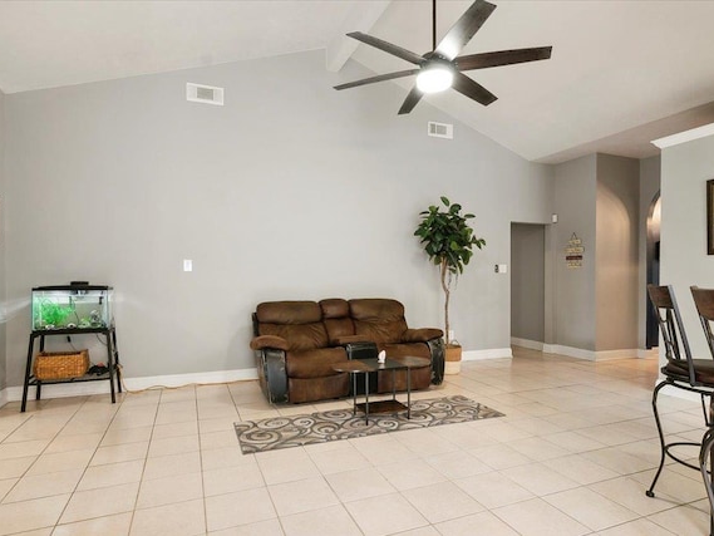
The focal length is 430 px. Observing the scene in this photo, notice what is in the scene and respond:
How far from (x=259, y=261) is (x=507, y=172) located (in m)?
3.99

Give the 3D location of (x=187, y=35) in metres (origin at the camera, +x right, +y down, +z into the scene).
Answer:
(-1.65, -2.27, 4.24)

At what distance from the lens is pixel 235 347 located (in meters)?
5.08

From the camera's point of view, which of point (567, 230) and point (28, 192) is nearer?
point (28, 192)

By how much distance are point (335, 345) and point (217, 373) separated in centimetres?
141

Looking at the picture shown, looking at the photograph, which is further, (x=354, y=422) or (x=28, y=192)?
(x=28, y=192)

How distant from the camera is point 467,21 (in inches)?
105

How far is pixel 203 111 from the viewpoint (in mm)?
4975

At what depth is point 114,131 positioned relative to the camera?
4.64 m

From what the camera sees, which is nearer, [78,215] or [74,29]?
[74,29]

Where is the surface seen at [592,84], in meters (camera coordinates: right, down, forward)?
(2.63, -2.04, 4.84)

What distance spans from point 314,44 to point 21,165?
3.42 m

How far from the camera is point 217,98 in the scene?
5018 mm

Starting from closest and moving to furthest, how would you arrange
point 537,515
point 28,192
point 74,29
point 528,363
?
point 537,515 < point 74,29 < point 28,192 < point 528,363

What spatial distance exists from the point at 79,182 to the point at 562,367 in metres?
6.24

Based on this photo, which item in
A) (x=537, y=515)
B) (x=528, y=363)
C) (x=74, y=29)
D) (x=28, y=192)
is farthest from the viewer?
(x=528, y=363)

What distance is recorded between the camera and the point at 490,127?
6259 mm

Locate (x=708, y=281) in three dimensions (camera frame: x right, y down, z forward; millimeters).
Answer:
(3411, 134, 4210)

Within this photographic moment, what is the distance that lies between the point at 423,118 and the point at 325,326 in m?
3.24

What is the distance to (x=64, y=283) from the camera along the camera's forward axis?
4.47 metres

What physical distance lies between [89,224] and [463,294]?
187 inches

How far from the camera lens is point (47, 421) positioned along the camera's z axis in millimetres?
3699

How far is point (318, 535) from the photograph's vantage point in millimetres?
2084
